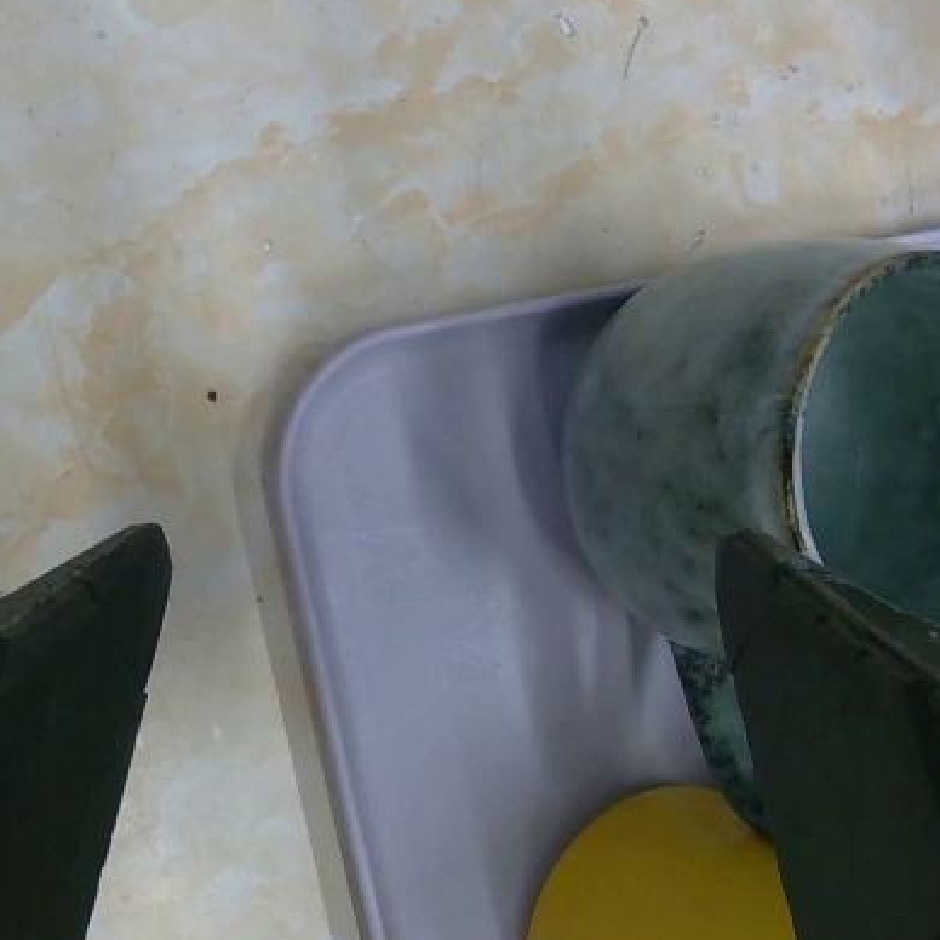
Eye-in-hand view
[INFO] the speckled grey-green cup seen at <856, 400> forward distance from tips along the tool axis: 78 mm.
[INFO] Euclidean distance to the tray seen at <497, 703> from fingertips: 101 mm.
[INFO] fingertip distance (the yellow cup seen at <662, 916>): 107 mm.
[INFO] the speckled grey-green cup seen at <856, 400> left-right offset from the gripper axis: 104 mm right.
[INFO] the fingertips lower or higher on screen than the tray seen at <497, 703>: Higher.
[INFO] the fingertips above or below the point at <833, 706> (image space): Above.
